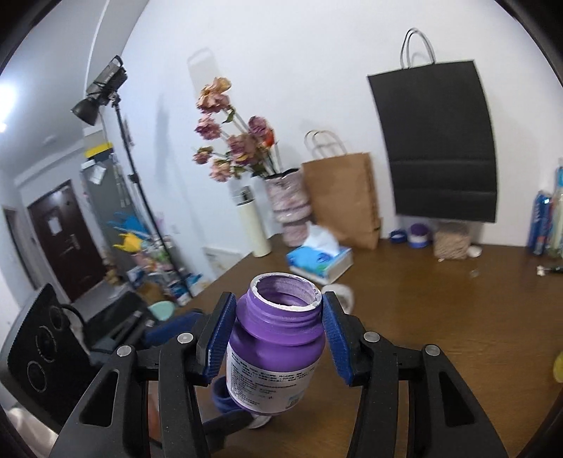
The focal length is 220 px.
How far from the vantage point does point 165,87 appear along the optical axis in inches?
34.94

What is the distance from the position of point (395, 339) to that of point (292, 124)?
0.64m

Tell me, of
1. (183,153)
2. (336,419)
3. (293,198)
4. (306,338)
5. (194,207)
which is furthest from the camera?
(194,207)

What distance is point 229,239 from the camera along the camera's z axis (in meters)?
1.19

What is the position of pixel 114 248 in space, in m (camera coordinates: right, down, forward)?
(-2.004, 0.121, 2.091)

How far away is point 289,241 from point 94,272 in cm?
418.5

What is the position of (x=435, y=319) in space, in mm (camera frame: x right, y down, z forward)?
(287, 147, 299)

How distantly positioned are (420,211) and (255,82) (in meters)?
0.64

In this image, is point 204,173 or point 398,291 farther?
point 204,173

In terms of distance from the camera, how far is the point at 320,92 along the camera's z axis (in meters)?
0.51

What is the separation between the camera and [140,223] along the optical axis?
2268 millimetres

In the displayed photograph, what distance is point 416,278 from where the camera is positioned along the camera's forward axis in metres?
0.41

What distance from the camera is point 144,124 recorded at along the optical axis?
1218mm

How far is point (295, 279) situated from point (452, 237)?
47.8 cm

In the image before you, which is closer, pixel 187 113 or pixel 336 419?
pixel 336 419

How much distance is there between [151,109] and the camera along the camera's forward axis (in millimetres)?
1067

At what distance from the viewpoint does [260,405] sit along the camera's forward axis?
0.11m

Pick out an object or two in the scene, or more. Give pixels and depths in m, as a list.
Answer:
- white label (270,384): 0.105 m
